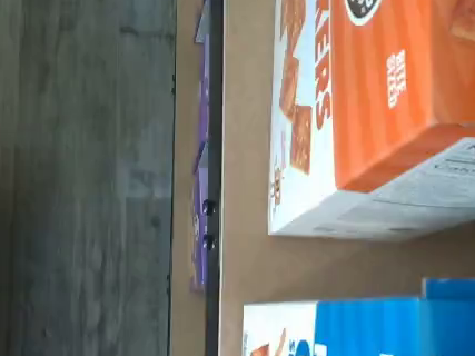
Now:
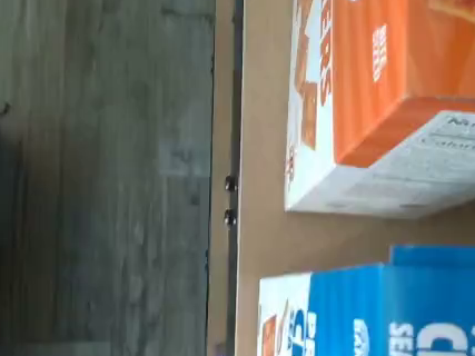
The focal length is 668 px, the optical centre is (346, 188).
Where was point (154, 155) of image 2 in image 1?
[112, 176]
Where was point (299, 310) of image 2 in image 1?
[302, 341]
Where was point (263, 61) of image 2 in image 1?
[244, 83]
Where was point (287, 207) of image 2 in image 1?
[272, 231]
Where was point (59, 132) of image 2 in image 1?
[13, 154]
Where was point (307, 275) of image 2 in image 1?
[311, 304]
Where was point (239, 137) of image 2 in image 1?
[220, 160]
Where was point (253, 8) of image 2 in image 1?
[233, 29]
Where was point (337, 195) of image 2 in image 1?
[329, 219]
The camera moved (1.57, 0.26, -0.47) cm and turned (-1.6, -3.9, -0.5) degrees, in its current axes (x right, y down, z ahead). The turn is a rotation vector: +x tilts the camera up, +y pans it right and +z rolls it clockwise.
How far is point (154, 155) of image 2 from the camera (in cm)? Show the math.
In image 1: (112, 176)
Lens distortion: small
With the camera's turn undone = (112, 176) rotated by (1.6, 3.9, 0.5) degrees = (162, 156)
Parallax in x = 162 - 154 = 8 px, too small to triangulate
Estimated depth ~ 104.9 cm
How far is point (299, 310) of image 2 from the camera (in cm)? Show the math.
In image 1: (302, 341)
Lens distortion: small
With the camera's turn undone = (302, 341) rotated by (1.6, 3.9, 0.5) degrees = (346, 321)
Parallax in x = 346 - 299 = 47 px
Pixels from centre = 346 - 346 = 0 px
Depth = (focal length * move right - pixels from centre * move ahead) / parallax = (668 * 1.57 - 0 * (-0.47)) / 47 = (1048.76 - 0) / 47 = 1048.76 / 47 = 22.3 cm
